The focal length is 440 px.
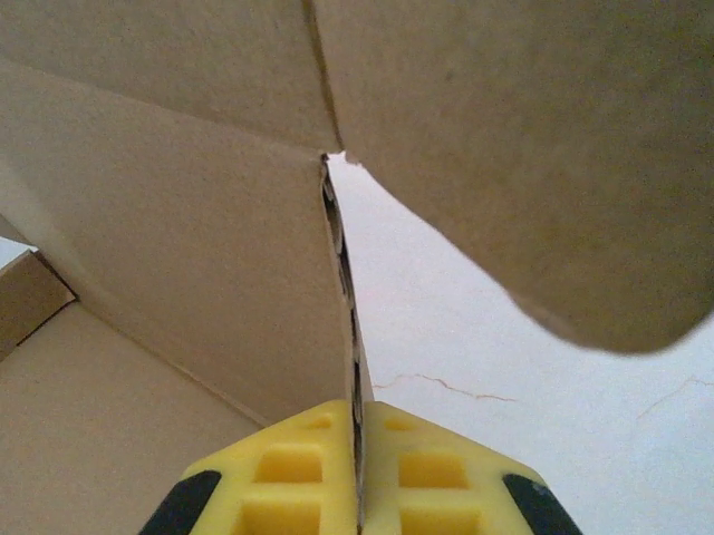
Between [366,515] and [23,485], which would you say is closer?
[366,515]

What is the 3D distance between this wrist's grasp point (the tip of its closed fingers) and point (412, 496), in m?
0.036

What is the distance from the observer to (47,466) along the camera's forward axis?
247 mm

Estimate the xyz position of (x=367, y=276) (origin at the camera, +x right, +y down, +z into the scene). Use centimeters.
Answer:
(1.0, 0.7, 34.0)

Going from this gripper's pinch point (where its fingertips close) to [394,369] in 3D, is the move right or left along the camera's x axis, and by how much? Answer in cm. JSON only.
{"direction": "right", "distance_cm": 2.4}

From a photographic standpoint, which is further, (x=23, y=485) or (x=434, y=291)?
(x=434, y=291)

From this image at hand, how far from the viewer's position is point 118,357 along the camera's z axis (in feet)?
0.961

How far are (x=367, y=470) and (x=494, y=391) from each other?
0.227 meters

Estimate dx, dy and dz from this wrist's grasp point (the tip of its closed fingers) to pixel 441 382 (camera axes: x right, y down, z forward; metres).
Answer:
(0.053, 0.039, 0.182)

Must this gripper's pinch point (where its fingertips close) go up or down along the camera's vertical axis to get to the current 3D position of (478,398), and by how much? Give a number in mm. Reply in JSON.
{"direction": "down", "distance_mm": 47}

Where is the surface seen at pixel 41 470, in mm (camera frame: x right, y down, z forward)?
(-177, 115, 246)

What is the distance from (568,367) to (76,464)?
30.1cm

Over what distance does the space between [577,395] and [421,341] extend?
0.100m

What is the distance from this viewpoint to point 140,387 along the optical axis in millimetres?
277

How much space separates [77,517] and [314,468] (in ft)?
0.764

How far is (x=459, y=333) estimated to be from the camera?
0.300 m

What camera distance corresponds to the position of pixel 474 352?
289 mm

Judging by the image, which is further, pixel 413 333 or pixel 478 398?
pixel 413 333

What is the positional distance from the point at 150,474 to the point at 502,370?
21.7 centimetres

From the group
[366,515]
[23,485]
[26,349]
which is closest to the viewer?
[366,515]

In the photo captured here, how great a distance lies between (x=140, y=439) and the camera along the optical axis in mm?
254

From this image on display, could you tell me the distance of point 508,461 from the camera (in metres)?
0.067

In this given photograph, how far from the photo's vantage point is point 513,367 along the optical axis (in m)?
0.280

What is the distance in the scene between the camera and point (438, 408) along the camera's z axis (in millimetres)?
264

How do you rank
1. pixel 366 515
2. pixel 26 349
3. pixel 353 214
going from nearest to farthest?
pixel 366 515 → pixel 26 349 → pixel 353 214

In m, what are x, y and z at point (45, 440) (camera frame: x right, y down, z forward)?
(-0.184, 0.103, 0.257)

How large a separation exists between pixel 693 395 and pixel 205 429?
0.291m
